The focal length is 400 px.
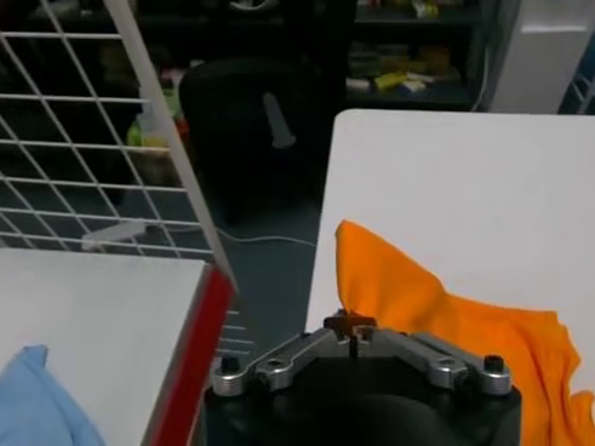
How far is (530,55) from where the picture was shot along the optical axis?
4.803 ft

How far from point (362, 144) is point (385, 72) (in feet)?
4.682

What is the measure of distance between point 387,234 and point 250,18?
1383 mm

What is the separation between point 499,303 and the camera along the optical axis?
1.258 ft

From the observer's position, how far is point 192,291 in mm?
452

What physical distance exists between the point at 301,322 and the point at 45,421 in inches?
36.00

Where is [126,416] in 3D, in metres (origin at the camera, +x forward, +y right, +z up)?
(0.373, -0.155, -0.176)

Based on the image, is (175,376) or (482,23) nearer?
(175,376)

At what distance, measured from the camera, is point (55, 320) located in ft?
1.473

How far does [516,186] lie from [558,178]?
0.057 m

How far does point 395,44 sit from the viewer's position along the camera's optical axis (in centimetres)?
182.9

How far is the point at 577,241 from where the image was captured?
0.418m

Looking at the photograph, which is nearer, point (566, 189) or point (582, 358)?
point (582, 358)

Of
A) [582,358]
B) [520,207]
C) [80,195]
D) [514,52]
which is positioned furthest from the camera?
[80,195]

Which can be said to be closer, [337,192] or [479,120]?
[337,192]

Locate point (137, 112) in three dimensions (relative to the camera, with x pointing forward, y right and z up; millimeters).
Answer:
(1700, -656, 457)

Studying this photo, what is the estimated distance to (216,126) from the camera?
114.9 centimetres

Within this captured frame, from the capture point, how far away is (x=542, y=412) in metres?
0.281

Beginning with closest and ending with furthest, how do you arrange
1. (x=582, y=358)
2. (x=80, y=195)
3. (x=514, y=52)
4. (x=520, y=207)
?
(x=582, y=358), (x=520, y=207), (x=514, y=52), (x=80, y=195)

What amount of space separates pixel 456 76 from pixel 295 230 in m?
1.081

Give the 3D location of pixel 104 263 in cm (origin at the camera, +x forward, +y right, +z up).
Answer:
(49.2, -22.8, -4.8)

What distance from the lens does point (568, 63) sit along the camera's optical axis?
146.8cm

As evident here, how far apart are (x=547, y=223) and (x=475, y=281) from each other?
0.126 metres
